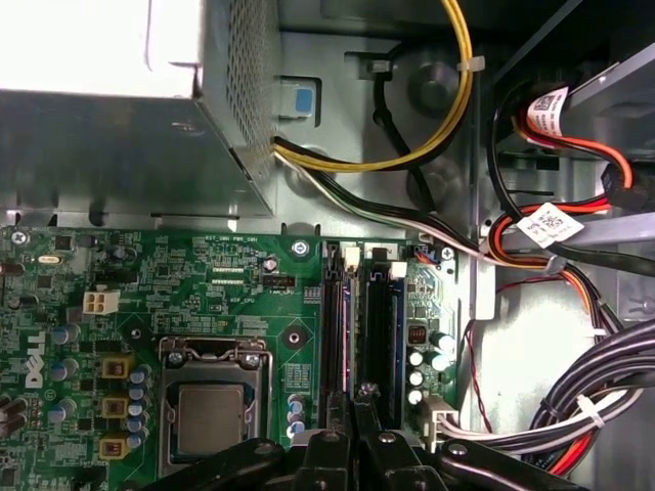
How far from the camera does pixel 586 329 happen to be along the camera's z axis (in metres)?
0.222

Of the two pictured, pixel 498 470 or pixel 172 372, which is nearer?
pixel 498 470

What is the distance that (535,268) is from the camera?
0.599ft

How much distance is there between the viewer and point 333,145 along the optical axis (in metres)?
0.212

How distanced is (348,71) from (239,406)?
0.583 ft

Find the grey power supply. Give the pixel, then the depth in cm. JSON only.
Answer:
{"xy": [122, 103], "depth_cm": 5.9}

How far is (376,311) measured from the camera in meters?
0.188

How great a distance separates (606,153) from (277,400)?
168 millimetres

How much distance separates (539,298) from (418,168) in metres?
0.098

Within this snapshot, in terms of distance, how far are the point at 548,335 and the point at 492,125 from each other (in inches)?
5.13

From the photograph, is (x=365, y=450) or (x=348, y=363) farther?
(x=348, y=363)

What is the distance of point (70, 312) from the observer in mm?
191

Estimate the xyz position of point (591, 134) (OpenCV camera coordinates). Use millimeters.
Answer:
(115, -51, 175)

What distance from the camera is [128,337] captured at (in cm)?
19.2

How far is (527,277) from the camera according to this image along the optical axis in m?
0.218

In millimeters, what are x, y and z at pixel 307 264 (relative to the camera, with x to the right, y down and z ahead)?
(-9, 6, 198)

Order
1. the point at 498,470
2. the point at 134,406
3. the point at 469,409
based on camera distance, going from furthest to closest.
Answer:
the point at 469,409 > the point at 134,406 > the point at 498,470

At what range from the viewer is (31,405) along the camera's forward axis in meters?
0.189
